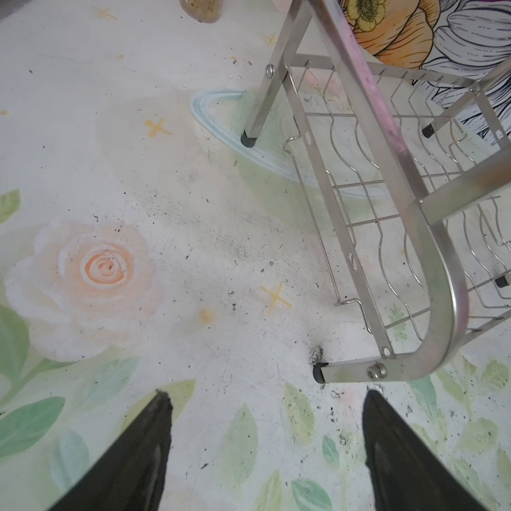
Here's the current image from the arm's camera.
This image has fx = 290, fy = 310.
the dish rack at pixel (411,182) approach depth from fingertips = 70 mm
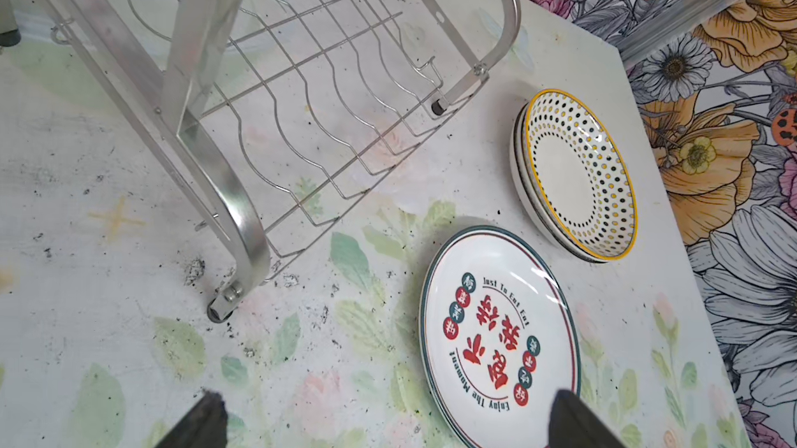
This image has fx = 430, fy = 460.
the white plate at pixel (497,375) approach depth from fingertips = 212 mm
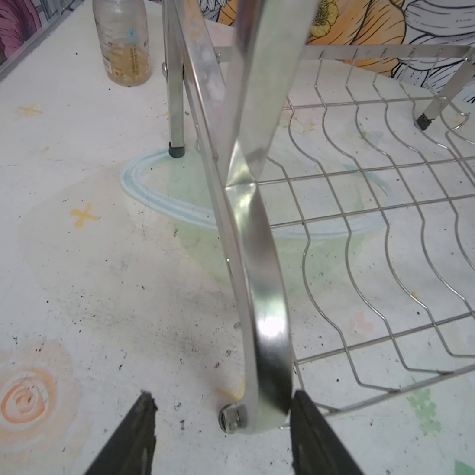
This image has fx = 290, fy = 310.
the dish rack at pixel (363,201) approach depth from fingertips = 215 mm
